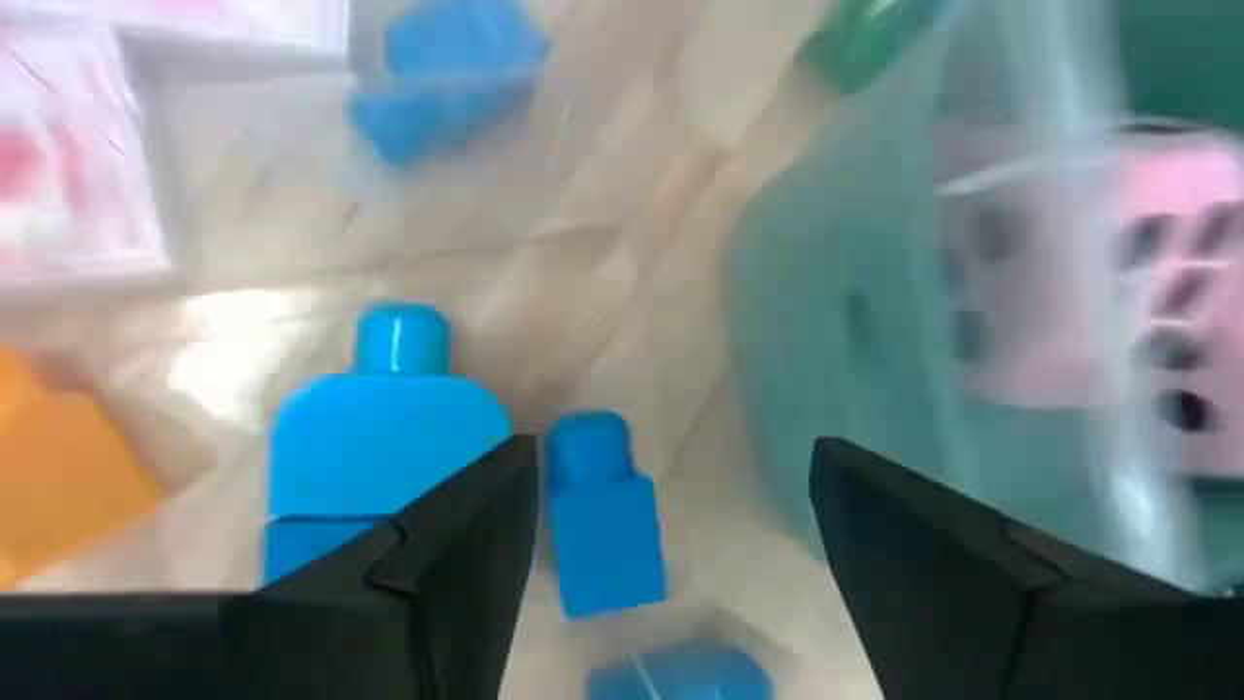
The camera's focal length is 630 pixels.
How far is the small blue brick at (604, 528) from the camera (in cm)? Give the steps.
Actual size ≈ 5.9 cm
Edge pixels: (589, 410), (615, 611)
Apparent size = √((615 − 589)² + (611 − 410)²) = 203 px
Distance = focal length × actual size / apparent size = 630 × 5.9 / 203 = 18.3 cm
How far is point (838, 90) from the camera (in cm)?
25.7
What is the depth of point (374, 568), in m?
0.06
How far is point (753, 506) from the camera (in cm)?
24.1
